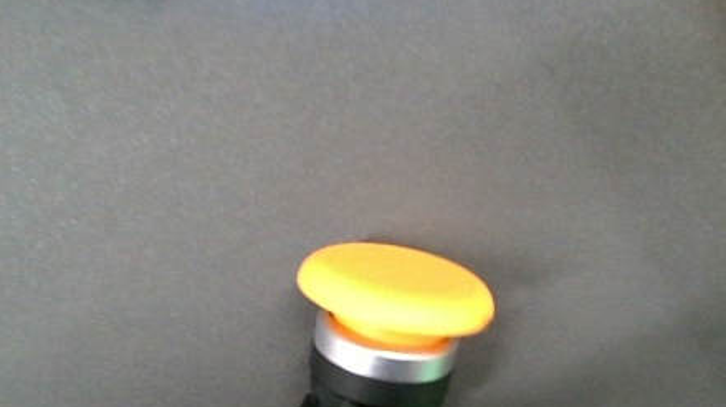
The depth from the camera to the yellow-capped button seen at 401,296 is 12 centimetres.
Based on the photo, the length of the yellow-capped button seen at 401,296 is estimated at 4 centimetres.
